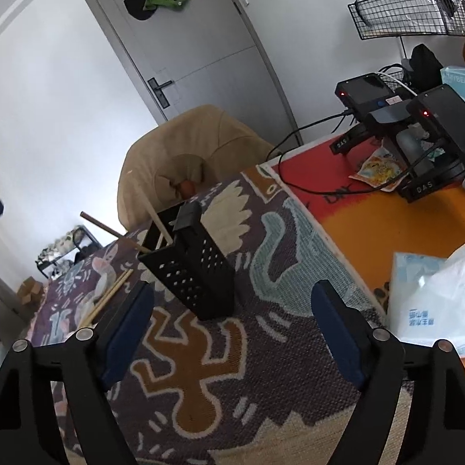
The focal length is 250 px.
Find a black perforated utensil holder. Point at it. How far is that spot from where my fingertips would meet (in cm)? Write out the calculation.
Where the fingertips would meet: pixel (233, 287), depth ≈ 12.9 cm
Black perforated utensil holder: pixel (192, 268), depth ≈ 23.1 cm
Forward = object depth − fingertip depth = 23.1 − 12.9 = 10.2 cm
Right of the fingertips ≈ -3.8 cm
Down from the fingertips ≈ 1.0 cm
Distance = √(forward² + right² + down²) = √(10.2² + (-3.8)² + 1.0²) = 10.9 cm
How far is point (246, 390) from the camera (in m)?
0.195
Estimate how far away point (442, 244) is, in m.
0.206
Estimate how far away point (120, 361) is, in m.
0.070
